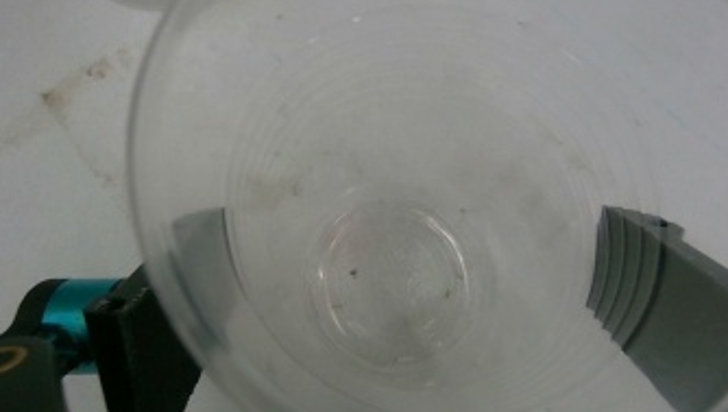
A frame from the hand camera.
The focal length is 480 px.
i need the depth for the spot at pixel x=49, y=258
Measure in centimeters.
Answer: 13.1 cm
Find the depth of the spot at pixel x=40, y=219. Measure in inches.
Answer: 5.3 in
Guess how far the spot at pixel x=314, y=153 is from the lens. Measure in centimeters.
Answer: 14.6 cm
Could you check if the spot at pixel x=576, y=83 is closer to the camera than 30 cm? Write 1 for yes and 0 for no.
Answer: 1
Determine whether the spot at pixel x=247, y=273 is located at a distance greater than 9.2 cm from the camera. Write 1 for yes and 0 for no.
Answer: 1
